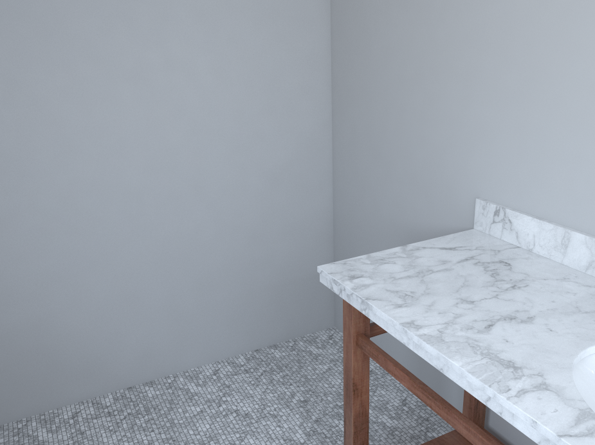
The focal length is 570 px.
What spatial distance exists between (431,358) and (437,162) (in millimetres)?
1004

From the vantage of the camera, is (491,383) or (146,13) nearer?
(491,383)

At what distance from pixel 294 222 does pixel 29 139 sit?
1222 millimetres

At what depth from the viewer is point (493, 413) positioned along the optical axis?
6.79 feet

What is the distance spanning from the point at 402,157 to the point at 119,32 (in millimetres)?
1202

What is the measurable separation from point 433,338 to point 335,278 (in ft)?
1.30

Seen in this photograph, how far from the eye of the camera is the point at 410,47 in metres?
2.12

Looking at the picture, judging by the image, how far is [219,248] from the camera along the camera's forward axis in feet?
8.70

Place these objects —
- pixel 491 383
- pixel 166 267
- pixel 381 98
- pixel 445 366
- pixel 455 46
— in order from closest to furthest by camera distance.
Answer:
pixel 491 383 → pixel 445 366 → pixel 455 46 → pixel 381 98 → pixel 166 267

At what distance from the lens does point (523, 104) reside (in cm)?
170

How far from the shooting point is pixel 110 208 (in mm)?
2373

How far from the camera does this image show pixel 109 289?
247 centimetres

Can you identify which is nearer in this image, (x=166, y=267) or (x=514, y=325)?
(x=514, y=325)

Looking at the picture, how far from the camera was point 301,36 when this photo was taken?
254 cm

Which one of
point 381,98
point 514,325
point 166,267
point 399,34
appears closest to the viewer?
point 514,325

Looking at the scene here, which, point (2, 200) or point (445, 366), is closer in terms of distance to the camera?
point (445, 366)

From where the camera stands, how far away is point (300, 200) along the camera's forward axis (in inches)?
109

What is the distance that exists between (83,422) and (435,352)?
177 cm

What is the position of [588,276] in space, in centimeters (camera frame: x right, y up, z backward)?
(81, -15, -157)

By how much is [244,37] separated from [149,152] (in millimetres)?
631

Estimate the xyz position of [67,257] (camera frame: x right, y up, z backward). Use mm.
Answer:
(-941, -142, -2350)

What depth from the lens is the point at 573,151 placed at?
158 centimetres

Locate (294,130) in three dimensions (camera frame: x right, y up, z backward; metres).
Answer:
(-0.01, 0.43, -2.66)
